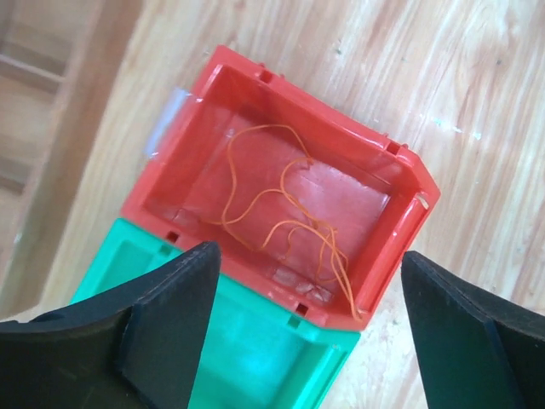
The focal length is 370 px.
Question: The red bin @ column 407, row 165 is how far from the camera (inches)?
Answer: 8.6 in

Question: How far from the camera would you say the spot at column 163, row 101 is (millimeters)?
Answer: 306 mm

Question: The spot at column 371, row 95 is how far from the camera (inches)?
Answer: 11.6 in

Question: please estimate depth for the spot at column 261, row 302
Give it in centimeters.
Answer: 22.4 cm

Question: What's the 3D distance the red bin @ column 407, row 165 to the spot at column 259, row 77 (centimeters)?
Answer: 10.5 cm

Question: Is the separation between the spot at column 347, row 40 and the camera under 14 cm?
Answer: no

